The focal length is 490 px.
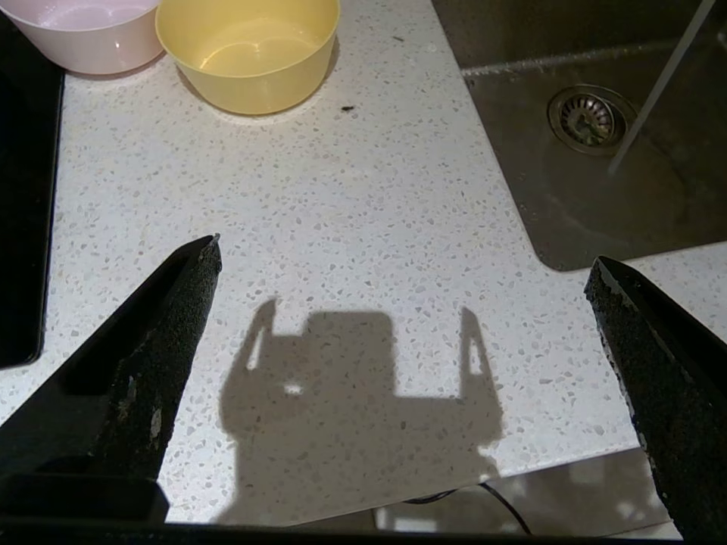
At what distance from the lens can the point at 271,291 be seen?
285 millimetres

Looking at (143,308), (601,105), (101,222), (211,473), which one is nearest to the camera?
(143,308)

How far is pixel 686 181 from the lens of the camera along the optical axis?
60.9 cm

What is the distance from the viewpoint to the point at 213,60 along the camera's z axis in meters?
0.359

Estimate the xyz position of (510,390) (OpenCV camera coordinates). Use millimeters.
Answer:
(78, 63, 263)

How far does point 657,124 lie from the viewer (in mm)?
648

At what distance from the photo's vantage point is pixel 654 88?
2.218 feet

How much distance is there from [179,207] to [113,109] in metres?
0.101

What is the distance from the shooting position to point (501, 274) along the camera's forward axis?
29.3 centimetres

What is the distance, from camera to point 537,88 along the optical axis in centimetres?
67.2

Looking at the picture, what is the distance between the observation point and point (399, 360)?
0.881 feet

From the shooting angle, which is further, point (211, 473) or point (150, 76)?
point (150, 76)

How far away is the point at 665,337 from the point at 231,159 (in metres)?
0.290

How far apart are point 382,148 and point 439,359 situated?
0.149 metres

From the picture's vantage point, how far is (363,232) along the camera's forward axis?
304 millimetres

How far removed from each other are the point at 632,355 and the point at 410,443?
0.170 m

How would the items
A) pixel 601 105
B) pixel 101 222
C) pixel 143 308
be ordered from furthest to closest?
pixel 601 105 → pixel 101 222 → pixel 143 308

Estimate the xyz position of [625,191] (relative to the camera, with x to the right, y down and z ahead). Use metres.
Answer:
(0.319, -0.098, 0.603)

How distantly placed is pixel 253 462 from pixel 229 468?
1.2cm

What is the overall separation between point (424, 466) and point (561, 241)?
0.407 meters

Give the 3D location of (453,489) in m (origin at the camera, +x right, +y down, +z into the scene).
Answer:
(0.044, 0.108, 0.243)

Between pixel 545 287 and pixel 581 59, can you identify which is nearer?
pixel 545 287
